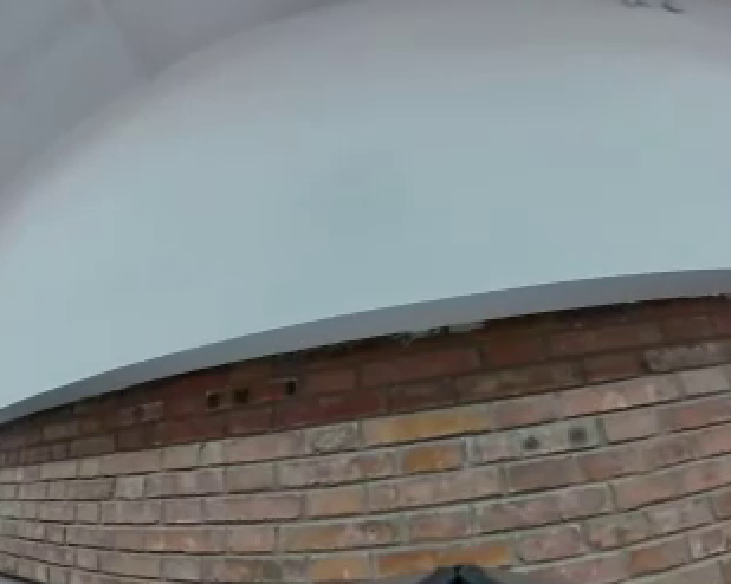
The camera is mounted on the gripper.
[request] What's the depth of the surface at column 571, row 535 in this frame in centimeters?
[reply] 41.6
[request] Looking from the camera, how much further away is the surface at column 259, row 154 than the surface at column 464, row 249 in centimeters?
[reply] 35.7
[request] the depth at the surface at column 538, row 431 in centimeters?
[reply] 53.0
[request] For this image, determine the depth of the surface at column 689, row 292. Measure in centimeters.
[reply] 50.9
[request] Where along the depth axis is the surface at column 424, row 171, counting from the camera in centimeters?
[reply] 74.5
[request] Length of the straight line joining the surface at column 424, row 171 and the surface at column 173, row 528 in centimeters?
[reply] 91.9
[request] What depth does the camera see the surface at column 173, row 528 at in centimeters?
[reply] 65.1
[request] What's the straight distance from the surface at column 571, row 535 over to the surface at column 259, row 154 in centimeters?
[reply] 110.1
